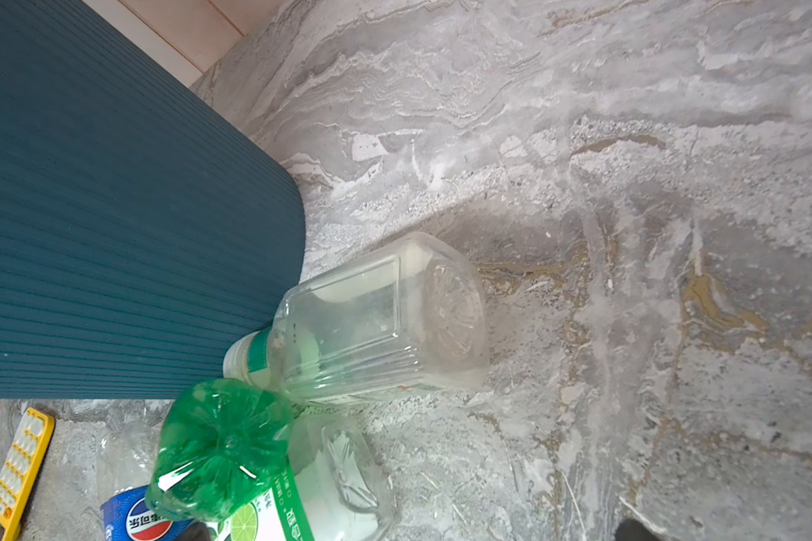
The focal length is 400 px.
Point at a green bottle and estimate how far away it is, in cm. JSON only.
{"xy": [225, 434], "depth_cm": 17.2}
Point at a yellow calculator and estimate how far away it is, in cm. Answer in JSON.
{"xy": [36, 424], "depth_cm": 46.9}
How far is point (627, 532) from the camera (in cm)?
8.9
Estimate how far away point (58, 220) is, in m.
0.171
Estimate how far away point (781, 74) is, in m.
0.160
